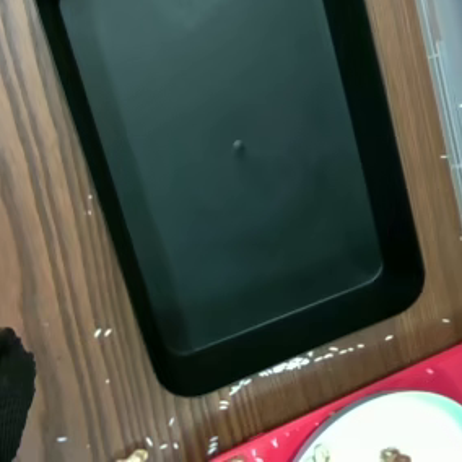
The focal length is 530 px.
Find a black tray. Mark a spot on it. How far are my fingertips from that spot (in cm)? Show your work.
Where the fingertips would meet: at (278, 357), depth ≈ 9.5 cm
Black tray: at (202, 8), depth ≈ 34.0 cm
Forward = object depth − fingertip depth = 34.0 − 9.5 = 24.5 cm
Right of the fingertips ≈ -5.2 cm
Down from the fingertips ≈ -13.8 cm
Total distance = √(forward² + right² + down²) = √(24.5² + (-5.2)² + (-13.8)²) = 28.6 cm
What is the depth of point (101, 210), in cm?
31.9
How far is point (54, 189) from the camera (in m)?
0.320
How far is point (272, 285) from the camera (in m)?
0.370
